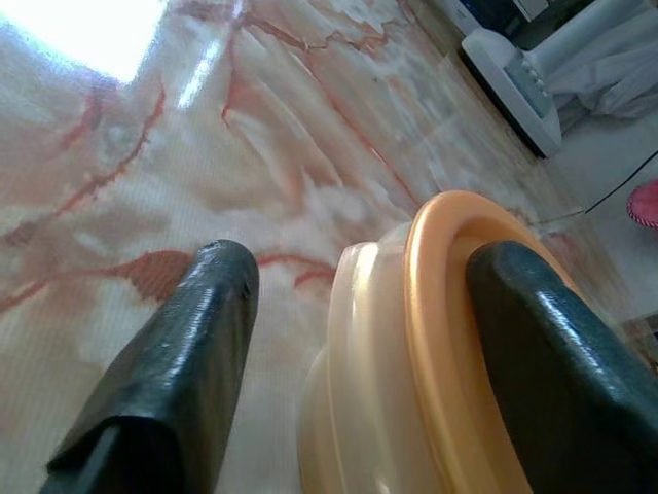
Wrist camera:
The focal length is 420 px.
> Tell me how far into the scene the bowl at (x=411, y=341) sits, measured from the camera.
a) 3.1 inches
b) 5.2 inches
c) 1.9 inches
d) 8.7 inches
a)
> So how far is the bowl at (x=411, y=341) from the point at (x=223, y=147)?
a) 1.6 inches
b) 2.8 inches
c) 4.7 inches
c)
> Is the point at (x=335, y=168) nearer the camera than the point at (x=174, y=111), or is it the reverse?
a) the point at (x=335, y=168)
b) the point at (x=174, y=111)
b)
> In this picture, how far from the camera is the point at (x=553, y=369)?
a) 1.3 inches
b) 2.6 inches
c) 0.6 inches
b)
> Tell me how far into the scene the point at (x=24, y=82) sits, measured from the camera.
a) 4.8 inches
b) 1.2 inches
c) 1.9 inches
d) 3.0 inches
a)
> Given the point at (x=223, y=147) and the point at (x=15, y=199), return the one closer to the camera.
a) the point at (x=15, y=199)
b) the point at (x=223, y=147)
a)
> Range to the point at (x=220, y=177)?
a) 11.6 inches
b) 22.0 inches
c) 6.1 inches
c)
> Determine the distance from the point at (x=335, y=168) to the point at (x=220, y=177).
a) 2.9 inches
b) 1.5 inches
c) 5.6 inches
a)
